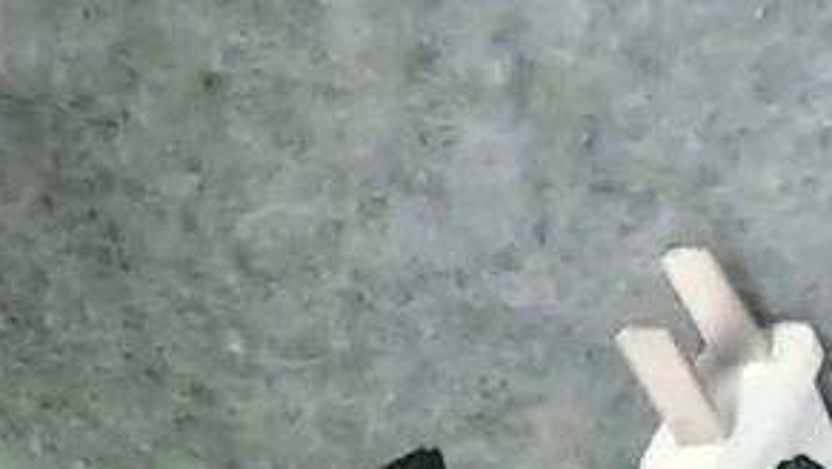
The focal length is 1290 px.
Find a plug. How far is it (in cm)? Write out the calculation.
Pixel: (747, 421)
Endpoints: (658, 413), (818, 381)
Apparent size = √((818 − 658)² + (413 − 381)²) = 163 px
Actual size ≈ 1.9 cm
Depth = focal length × actual size ÷ apparent size = 1290 × 1.9 ÷ 163 = 15.0 cm
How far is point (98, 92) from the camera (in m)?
0.158
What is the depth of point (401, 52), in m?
0.146
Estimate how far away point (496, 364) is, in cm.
15.9
